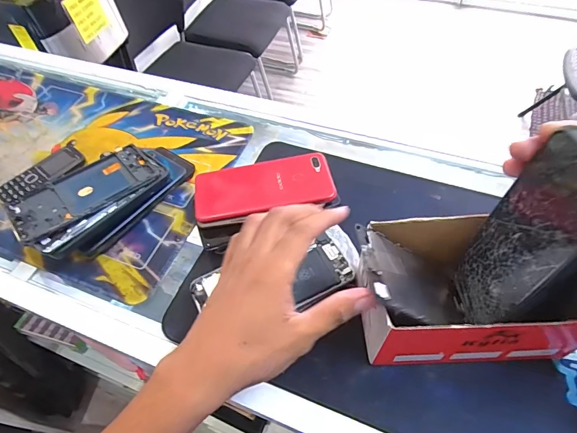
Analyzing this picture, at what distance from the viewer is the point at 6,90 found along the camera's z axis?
62.4cm

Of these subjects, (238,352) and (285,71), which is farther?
(285,71)

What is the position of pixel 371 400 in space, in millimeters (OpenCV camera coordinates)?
(73, 162, 336)

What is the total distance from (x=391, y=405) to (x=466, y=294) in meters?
0.118

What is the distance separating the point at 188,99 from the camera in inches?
23.72

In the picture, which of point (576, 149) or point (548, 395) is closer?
point (576, 149)

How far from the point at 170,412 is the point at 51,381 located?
1.204 metres

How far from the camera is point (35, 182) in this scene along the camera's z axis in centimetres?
47.7

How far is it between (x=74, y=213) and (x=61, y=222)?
0.016 m

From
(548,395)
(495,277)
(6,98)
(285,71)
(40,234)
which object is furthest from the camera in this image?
(285,71)

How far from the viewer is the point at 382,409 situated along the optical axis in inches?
13.11

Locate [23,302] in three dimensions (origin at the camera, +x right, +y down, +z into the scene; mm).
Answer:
(-363, 117, 504)

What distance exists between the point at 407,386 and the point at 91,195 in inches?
15.07

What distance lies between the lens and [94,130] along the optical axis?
1.817 ft

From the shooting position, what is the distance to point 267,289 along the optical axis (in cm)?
26.8

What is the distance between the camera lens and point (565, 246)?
9.58 inches

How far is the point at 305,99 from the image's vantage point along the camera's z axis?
2309mm

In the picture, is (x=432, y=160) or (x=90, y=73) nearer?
(x=432, y=160)

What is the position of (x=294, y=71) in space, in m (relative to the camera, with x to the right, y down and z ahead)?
(0.033, -0.926, 2.404)

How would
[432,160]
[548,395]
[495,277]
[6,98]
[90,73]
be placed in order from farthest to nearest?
[90,73]
[6,98]
[432,160]
[548,395]
[495,277]

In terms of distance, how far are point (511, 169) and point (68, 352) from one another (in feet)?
4.104

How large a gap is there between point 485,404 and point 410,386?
63 millimetres

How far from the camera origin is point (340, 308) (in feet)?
0.898
